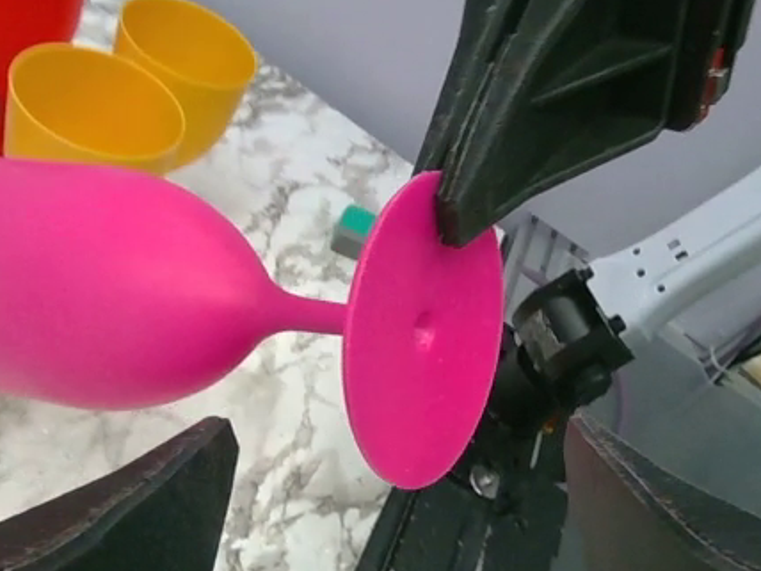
A crop window starts centred on the image; to bring it closer to the yellow cup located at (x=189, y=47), should it slide right or left?
A. right B. left
B
Suppose the yellow cup stays put and the gripper edges left from the camera's view. Does the gap between them shrink?
A. yes B. no
A
